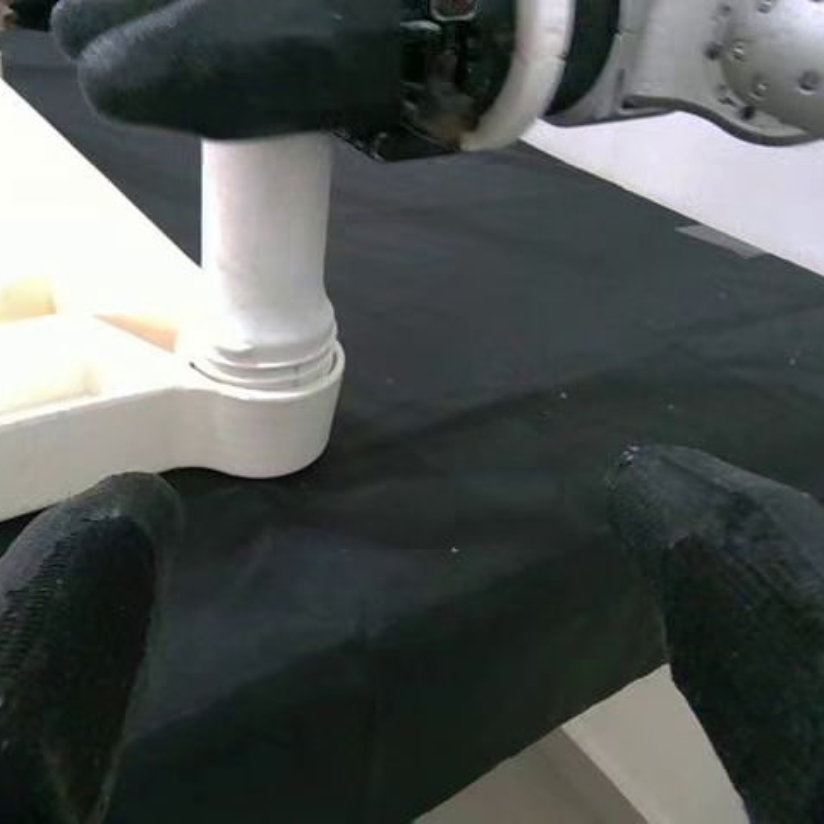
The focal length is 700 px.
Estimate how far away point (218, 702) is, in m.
0.185
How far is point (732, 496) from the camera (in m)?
0.078
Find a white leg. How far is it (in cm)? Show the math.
Pixel: (266, 330)
Endpoints: (203, 261), (323, 261)
Span in pixels = 323 - 203 = 120 px
Actual span: about 3.7 cm
Depth = focal length * actual span / span in pixels = 700 * 3.7 / 120 = 21.6 cm
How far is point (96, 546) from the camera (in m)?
0.076
